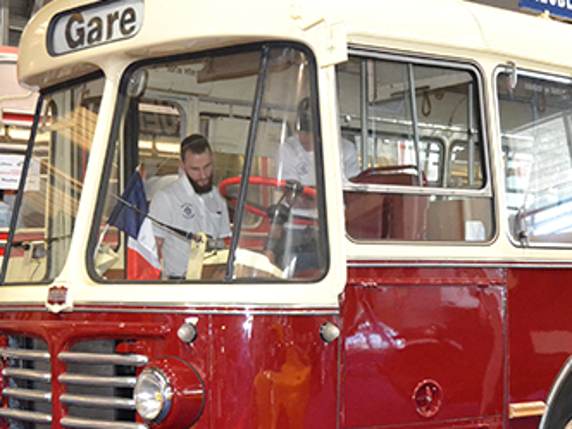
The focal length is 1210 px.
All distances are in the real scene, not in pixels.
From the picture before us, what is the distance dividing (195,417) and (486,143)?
1.91 metres

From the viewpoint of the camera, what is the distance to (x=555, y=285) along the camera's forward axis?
5923mm

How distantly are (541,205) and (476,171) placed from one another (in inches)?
19.9

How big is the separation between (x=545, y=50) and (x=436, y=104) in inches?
35.0

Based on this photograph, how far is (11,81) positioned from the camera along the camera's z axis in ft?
25.9

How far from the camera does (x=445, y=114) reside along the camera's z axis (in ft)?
18.3

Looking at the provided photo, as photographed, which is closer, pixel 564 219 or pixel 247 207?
pixel 247 207

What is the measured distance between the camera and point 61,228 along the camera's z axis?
5.83 meters

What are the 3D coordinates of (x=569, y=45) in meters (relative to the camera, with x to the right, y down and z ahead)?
(1.48, -0.88, 6.30)

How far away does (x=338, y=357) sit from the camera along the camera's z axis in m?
5.08

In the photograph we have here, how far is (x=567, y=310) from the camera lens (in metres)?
5.99

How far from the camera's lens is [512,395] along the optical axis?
18.7 feet

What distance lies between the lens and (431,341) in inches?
212

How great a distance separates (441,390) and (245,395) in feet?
3.29

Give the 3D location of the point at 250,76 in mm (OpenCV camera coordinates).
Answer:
(-147, -583, 5196)

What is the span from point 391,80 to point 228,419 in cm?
166

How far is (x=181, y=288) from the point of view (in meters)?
5.05

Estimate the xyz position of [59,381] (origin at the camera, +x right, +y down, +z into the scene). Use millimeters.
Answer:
(-1011, 749, 5427)

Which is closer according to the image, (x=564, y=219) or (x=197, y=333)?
(x=197, y=333)

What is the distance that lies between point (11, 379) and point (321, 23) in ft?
7.48
